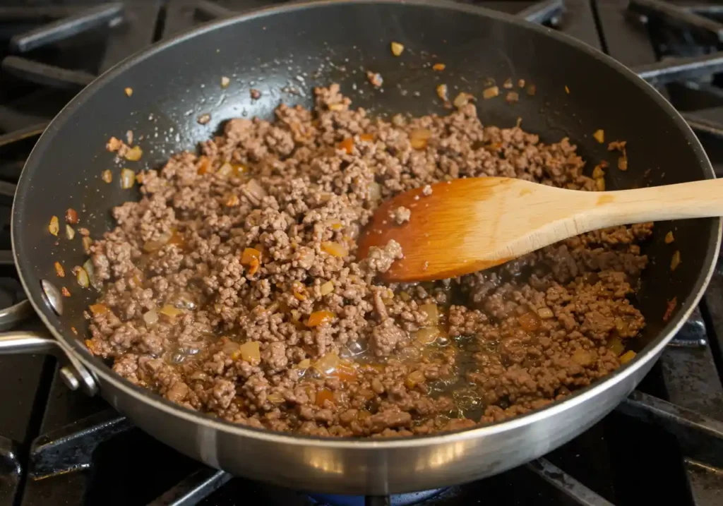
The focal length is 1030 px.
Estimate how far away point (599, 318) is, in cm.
37.4
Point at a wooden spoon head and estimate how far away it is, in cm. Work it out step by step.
Location: (450, 228)
Opposite edges: (357, 257), (556, 188)
Size in the image = √((556 − 357)² + (257 − 188)²) = 211 px
Real size ≈ 8.0 cm
Distance = focal length × real size ÷ size in the image = 1030 × 8.0 ÷ 211 = 39.1 cm
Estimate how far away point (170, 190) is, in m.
0.425
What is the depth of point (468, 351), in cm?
38.2
